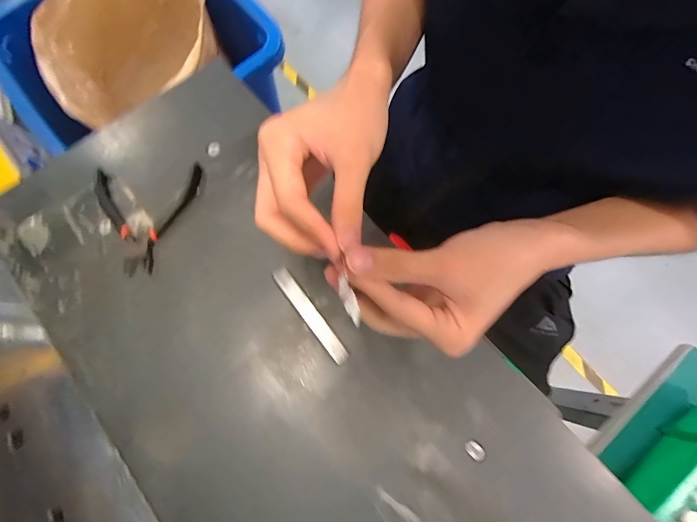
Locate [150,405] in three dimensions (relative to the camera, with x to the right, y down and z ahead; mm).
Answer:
(-169, 124, 296)

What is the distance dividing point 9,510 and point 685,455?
1.908 feet

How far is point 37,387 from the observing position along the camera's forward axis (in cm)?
29.7

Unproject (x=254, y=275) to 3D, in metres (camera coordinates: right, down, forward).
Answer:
(-0.087, 0.013, 0.320)

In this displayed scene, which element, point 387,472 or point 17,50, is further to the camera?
point 17,50

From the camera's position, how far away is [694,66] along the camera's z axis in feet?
0.698

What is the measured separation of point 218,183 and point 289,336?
173 mm

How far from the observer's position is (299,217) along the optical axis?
0.698ft

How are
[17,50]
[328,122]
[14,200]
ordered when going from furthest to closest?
[17,50]
[14,200]
[328,122]

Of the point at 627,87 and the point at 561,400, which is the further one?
the point at 561,400

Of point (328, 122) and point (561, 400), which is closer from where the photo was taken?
point (328, 122)

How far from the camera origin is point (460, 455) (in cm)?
28.9

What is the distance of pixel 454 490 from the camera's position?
0.282m

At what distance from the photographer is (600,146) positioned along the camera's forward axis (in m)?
0.292

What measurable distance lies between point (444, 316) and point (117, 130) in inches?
15.30

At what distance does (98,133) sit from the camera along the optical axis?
14.63 inches

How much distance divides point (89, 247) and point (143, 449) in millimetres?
194

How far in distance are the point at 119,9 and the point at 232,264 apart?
29.75 inches

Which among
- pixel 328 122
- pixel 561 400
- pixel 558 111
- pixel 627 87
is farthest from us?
pixel 561 400

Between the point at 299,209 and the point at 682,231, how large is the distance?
307 millimetres

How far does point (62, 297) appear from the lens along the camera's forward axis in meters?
0.315

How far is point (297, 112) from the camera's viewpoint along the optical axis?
8.60 inches

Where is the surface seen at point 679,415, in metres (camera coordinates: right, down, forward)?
(0.362, 0.170, 0.379)
